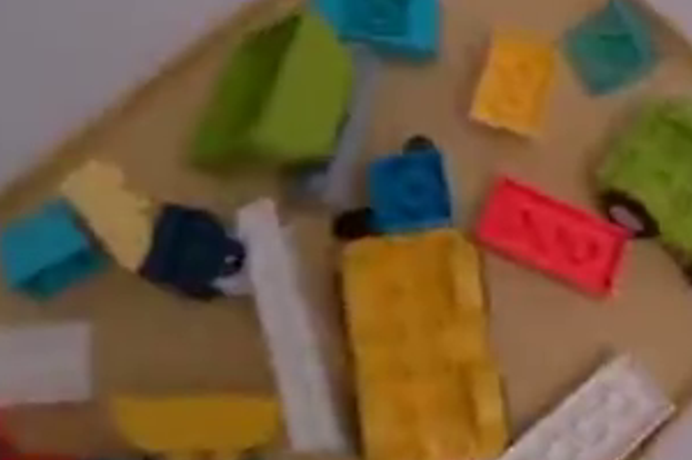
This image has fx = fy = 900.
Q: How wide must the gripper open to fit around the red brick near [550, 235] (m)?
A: 0.033 m
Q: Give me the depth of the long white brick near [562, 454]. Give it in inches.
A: 14.3 in
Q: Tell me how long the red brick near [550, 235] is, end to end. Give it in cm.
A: 6.5 cm
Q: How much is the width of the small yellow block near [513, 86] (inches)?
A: 1.3 in
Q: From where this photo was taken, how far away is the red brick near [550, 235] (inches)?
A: 15.5 in
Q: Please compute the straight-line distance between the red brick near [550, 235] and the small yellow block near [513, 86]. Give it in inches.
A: 2.7 in
